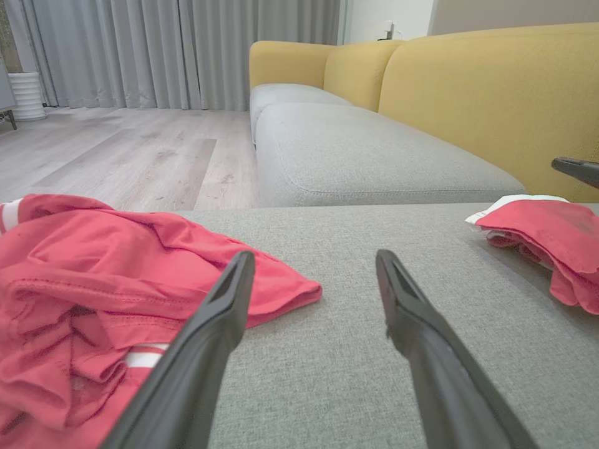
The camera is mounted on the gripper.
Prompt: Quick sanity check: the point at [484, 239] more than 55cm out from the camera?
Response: No

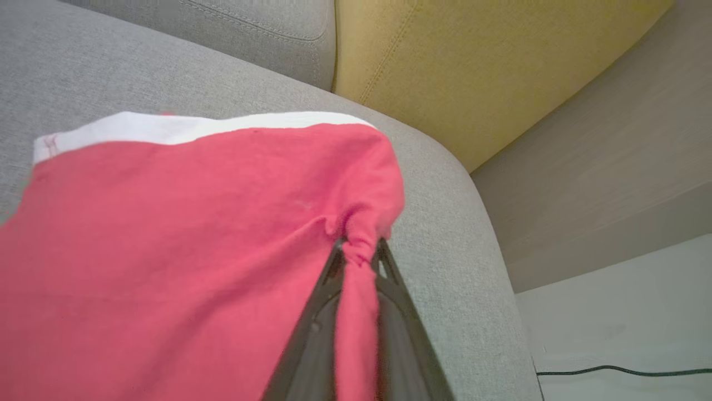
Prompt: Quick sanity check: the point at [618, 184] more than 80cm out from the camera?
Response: No

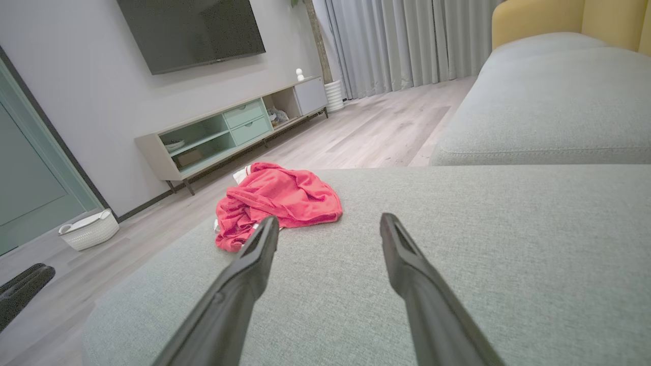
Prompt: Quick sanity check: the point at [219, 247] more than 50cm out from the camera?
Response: No

